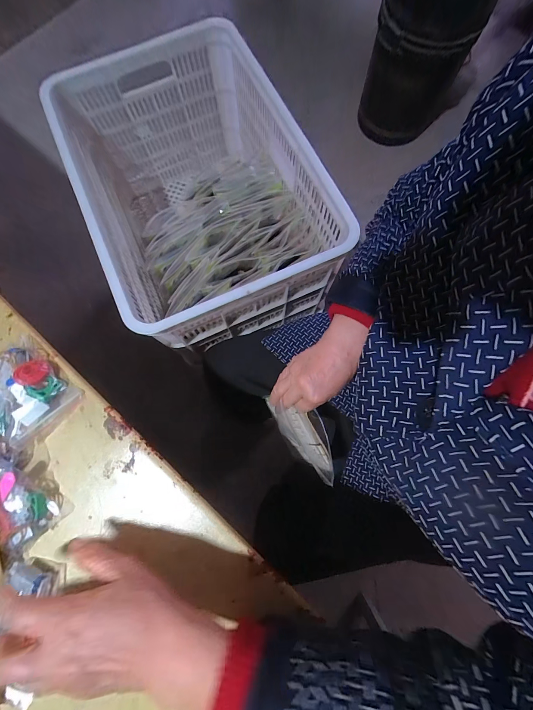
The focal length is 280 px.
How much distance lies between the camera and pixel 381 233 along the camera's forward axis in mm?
380

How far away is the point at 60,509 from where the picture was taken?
306 mm

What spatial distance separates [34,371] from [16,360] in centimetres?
2.9

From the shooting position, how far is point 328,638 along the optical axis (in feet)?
0.73

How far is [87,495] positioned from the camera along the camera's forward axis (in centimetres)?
31.1

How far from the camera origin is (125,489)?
312mm

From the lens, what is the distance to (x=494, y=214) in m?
0.19

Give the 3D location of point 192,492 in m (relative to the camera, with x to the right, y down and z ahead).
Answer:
(-0.082, 0.151, 0.314)

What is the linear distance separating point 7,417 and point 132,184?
2.536ft

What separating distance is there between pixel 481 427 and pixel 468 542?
75 mm

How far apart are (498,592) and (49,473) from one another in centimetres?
40.8

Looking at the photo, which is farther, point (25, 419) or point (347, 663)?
point (25, 419)

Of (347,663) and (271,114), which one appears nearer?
(347,663)

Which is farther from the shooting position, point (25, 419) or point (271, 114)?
point (271, 114)

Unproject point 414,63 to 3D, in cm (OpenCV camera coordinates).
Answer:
(48.3, -95.0, 92.8)

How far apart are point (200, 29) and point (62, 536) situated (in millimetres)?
996

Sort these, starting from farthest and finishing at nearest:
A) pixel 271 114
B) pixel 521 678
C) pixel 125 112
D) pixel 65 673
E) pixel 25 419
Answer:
pixel 125 112 → pixel 271 114 → pixel 25 419 → pixel 65 673 → pixel 521 678

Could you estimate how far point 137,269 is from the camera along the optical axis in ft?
2.07

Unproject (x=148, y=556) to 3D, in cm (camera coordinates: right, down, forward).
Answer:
(-12.4, 21.1, 29.8)

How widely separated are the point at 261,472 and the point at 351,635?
77.6 cm

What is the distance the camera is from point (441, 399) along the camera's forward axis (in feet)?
0.67

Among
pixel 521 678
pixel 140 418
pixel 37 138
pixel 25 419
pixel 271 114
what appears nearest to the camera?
pixel 521 678

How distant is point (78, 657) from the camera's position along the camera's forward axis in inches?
8.16
